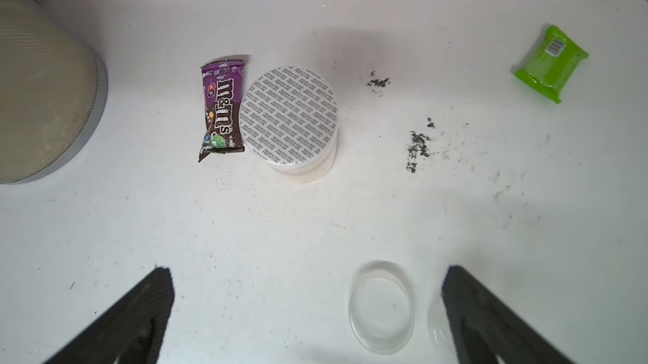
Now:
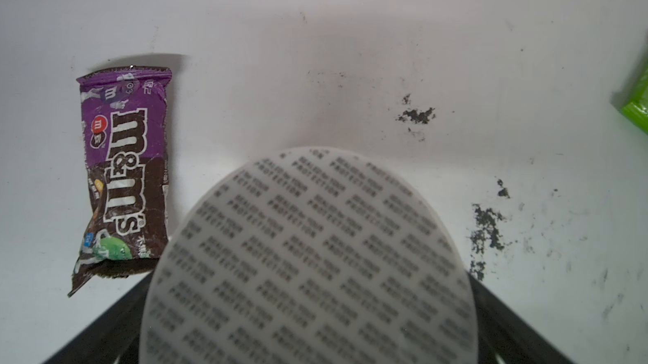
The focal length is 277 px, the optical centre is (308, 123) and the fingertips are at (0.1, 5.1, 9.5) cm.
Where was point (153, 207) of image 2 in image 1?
[235, 124]
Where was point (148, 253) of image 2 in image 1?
[233, 144]
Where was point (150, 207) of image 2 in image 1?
[234, 123]
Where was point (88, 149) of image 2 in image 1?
[206, 98]
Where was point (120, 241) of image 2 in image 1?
[221, 137]
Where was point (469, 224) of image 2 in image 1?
[407, 142]
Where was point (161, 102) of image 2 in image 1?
[239, 76]
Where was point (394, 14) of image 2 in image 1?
[368, 27]
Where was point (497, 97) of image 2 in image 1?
[430, 71]
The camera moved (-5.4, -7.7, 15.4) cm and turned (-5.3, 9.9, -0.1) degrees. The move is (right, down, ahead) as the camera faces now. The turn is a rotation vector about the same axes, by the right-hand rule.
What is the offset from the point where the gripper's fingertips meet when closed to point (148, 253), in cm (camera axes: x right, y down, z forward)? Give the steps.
Match in image 1: (233, 144)
Lens distortion: small
With the camera's turn undone = (233, 144) rotated by (5.3, -9.9, 0.1) degrees = (179, 119)
Shift in y = 119 - 253 = -134 px
Pixels from centre = 119 - 123 = -4 px
Depth = (focal length × move down - pixels from centre × move ahead) / shift = (277 × (-7.7) - (-4) × 15.4) / (-134) = (-2132.9 - (-61.6)) / (-134) = -2071.3 / (-134) = 15.5 cm
Right of the camera ≈ -9.1 cm
Down from the camera ≈ 6.8 cm
Offset = (right, down, depth) - fingertips = (-9.1, 6.8, 15.5) - (0.1, 5.1, 9.5) = (-9.2, 1.7, 6.0) cm
Between the fingers? no
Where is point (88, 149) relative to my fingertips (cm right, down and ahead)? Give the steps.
Match in image 1: (206, 98)
Lens distortion: small, but non-square pixels can throw off triangulation
Depth by eye ≈ 17.3 cm
Right of the camera = (x - centre x) × depth / focal length = (88 - 308) × 17.3 / 277 = -13.7 cm
Down from the camera = (y - centre y) × depth / focal length = (149 - 123) × 17.3 / 277 = 1.6 cm
Offset = (right, down, depth) - fingertips = (-13.7, 1.6, 17.3) - (0.1, 5.1, 9.5) = (-13.8, -3.5, 7.8) cm
Between the fingers? no
